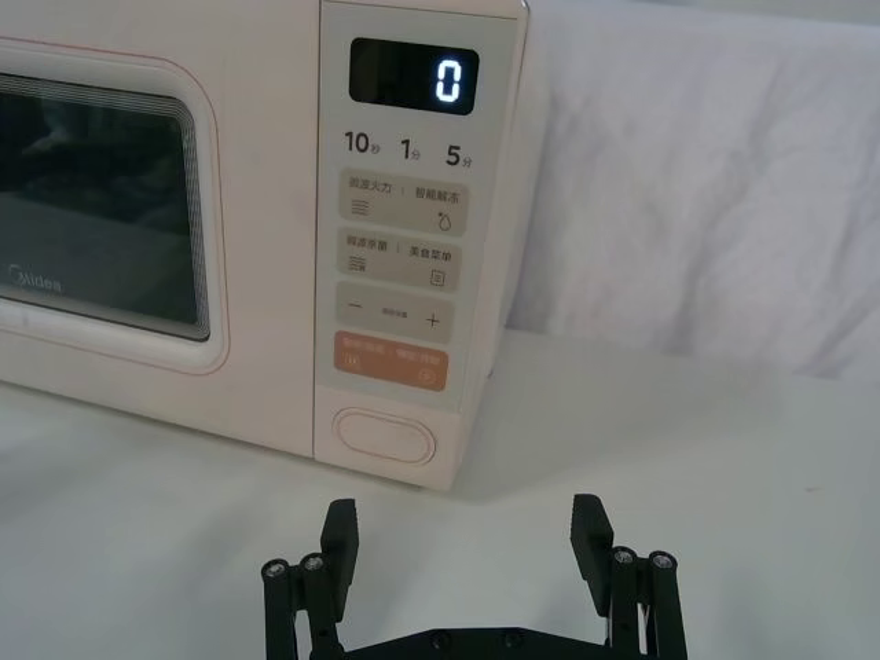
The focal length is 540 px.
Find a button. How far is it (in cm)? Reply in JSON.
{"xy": [367, 432], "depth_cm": 29.3}
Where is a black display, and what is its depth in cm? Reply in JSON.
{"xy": [417, 76], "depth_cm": 21.6}
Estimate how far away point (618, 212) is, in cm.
56.2
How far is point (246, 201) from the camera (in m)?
0.255
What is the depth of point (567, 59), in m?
0.516
